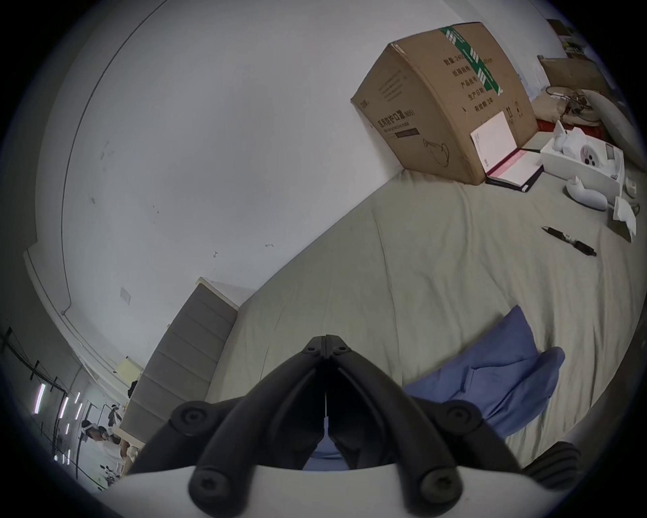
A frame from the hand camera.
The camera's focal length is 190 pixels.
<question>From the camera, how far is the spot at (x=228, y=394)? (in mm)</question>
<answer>595</answer>
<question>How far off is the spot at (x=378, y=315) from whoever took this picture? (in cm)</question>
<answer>42.1</answer>
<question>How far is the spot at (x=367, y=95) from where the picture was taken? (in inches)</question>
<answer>24.6</answer>
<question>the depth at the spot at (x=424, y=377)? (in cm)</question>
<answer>25.0</answer>
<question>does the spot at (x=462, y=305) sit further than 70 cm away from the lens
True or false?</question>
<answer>False</answer>
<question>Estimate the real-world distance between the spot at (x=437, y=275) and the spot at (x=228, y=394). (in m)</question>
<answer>0.849</answer>
